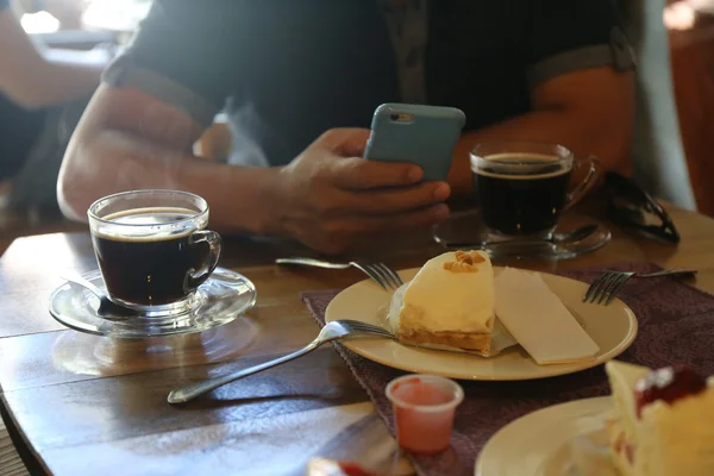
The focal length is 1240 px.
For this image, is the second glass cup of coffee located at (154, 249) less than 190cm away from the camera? yes
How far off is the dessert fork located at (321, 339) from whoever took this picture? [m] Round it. About 0.80m.
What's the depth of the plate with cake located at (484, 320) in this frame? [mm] I'd estimate 783mm.
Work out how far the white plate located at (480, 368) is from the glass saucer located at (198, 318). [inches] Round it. Around 8in, point to point.
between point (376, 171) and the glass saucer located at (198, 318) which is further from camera Point (376, 171) is the more distant one.
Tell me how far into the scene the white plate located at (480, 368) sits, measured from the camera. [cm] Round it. Looks like 76cm.
